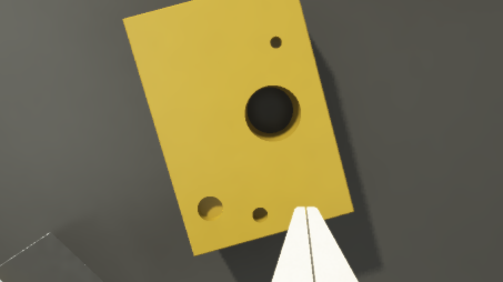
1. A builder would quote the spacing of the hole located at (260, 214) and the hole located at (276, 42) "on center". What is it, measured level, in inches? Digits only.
3
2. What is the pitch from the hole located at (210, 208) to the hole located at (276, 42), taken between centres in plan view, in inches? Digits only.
3
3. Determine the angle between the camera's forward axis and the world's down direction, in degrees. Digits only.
6
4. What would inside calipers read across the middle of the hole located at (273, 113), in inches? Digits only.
1
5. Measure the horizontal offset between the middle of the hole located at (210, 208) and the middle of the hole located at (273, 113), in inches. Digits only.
2
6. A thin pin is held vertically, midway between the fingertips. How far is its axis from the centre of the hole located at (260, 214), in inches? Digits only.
1
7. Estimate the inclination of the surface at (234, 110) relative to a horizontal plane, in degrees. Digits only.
0
